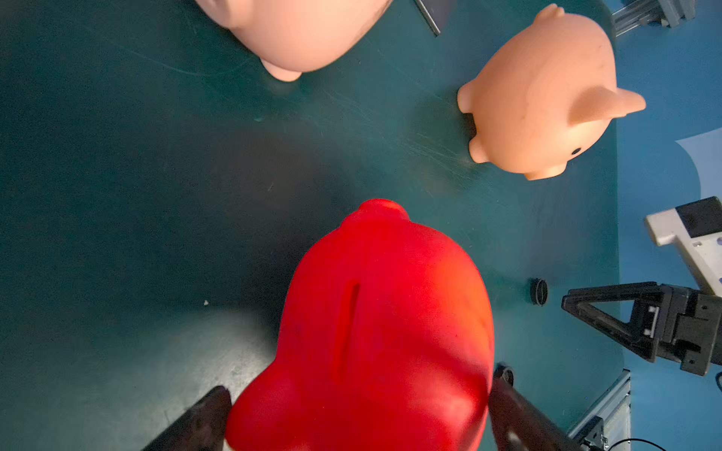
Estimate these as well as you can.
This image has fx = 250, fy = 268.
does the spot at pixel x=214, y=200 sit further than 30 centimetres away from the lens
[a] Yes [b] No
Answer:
b
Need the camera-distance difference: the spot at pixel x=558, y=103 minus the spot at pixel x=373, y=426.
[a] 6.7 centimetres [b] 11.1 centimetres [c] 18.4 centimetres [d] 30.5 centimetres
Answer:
b
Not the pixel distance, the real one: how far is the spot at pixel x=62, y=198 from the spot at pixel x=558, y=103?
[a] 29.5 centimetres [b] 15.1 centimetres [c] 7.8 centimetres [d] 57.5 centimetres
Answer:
a
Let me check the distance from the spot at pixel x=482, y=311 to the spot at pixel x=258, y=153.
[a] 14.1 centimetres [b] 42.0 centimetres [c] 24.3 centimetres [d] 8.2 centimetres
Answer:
a
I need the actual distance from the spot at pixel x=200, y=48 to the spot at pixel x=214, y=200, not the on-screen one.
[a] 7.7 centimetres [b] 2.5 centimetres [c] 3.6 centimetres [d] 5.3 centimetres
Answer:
a
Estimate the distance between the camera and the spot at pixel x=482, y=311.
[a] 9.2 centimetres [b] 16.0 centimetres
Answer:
a
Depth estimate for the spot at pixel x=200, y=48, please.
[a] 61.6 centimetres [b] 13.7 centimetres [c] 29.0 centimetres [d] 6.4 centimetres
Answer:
b
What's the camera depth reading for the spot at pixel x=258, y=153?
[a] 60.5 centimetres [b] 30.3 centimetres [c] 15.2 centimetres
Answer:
c
